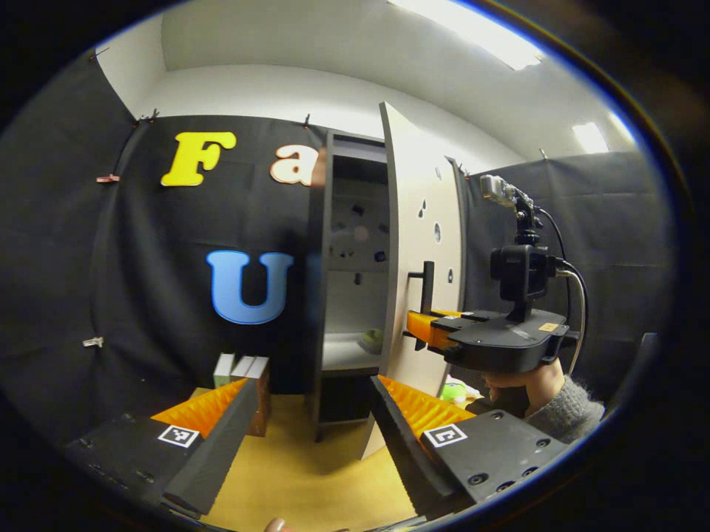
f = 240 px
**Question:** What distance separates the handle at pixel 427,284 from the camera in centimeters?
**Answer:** around 24.7 centimetres

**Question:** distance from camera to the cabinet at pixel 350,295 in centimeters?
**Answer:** around 83.5 centimetres

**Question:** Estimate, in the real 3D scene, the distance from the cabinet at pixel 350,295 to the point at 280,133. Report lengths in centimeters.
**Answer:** around 90.3 centimetres

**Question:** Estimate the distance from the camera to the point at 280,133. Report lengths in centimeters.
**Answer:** around 92.4 centimetres

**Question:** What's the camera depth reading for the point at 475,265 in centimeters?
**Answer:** around 135.0 centimetres

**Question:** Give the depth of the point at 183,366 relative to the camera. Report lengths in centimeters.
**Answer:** around 67.7 centimetres

